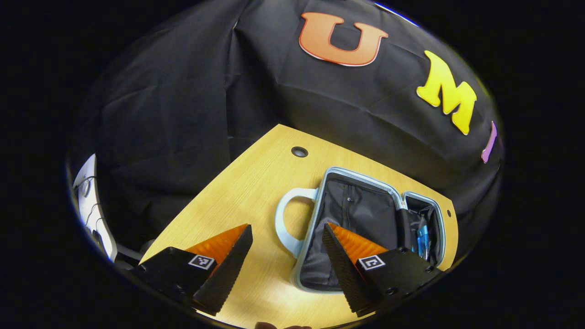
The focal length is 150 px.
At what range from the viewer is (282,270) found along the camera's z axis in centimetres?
18.6

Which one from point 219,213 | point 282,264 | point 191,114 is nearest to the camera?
point 282,264

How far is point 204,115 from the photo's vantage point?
19.88 inches

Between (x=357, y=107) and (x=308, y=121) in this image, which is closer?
(x=357, y=107)

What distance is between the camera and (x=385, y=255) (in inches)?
2.47

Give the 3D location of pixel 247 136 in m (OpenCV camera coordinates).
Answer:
(-0.205, -0.156, 0.640)

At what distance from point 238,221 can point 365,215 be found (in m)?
0.257

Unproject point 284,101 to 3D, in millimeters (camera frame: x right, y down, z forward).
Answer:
(-29, -268, 483)

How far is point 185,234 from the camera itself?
0.183 m

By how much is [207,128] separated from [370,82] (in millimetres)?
670

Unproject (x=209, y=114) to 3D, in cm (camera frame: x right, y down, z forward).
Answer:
(-35.5, -24.9, 51.3)

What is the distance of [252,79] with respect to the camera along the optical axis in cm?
44.4

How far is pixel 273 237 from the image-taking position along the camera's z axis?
23.6 cm

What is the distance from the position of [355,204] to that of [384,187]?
107mm

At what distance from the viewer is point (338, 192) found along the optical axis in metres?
0.310

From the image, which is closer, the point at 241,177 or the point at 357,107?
the point at 241,177

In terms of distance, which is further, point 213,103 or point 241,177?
point 213,103

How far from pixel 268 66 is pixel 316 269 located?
2.055 feet

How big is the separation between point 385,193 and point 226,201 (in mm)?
376

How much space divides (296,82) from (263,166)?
0.339 m

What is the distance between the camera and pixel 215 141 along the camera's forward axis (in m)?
0.604

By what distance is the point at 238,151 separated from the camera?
27.88 inches

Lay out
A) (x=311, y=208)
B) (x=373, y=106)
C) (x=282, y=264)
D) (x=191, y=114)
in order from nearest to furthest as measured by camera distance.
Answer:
(x=282, y=264), (x=311, y=208), (x=373, y=106), (x=191, y=114)
